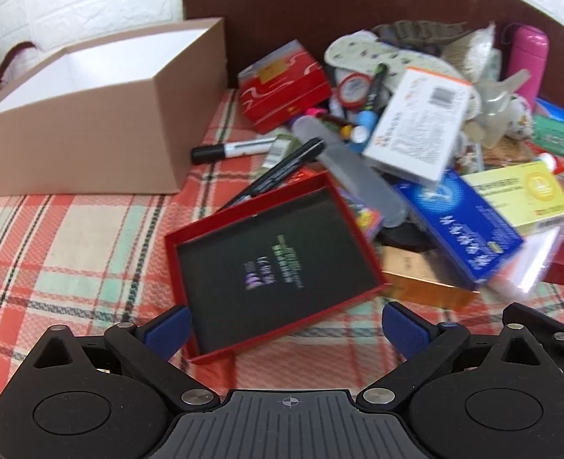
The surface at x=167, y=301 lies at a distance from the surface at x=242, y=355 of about 0.07 m.
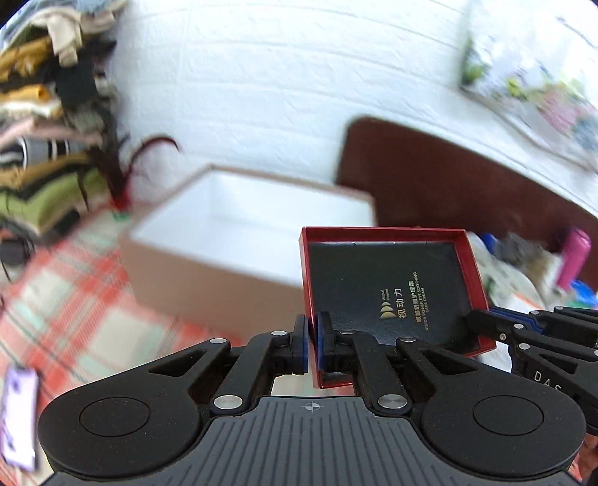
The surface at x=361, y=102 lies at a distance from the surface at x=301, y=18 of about 0.18 m.
